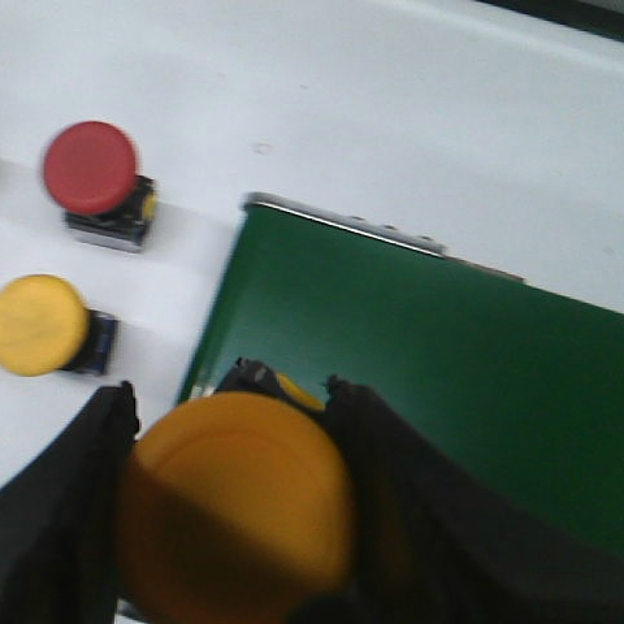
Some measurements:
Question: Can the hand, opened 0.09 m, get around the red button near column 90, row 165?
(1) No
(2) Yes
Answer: 2

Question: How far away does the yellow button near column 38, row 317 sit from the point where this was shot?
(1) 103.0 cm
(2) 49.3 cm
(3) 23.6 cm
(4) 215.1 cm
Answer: 3

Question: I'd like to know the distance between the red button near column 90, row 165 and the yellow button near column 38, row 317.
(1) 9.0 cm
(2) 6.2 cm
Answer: 2

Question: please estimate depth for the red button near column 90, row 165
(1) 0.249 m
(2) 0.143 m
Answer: 1

